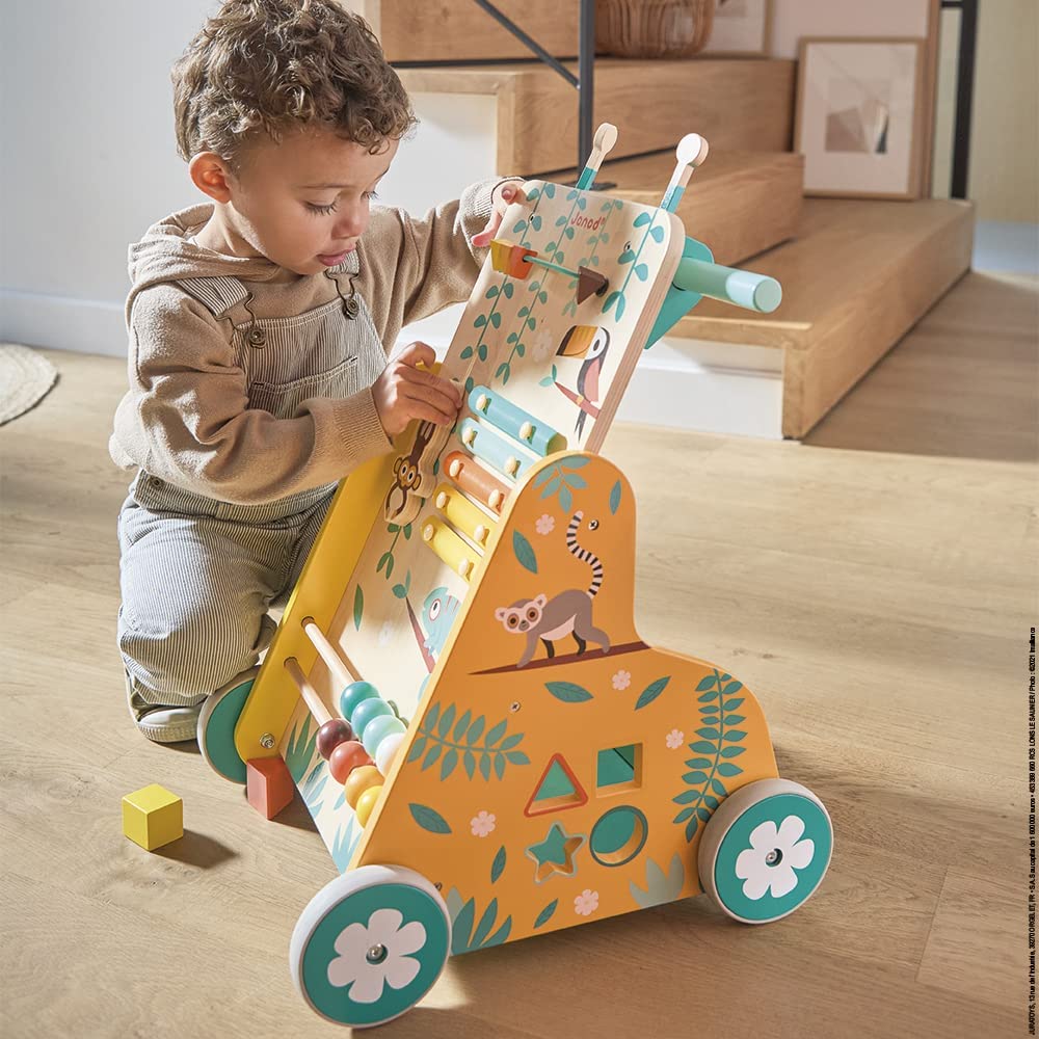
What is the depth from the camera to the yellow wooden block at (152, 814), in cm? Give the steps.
Edge pixels: (152, 784), (152, 852)
Actual span parallel to the image plane ≈ 5.4 cm
Span in the image = 852 − 784 = 68 px
Focal length ≈ 1250 px
Depth = focal length × actual span / span in the image = 1250 × 5.4 / 68 = 99.3 cm
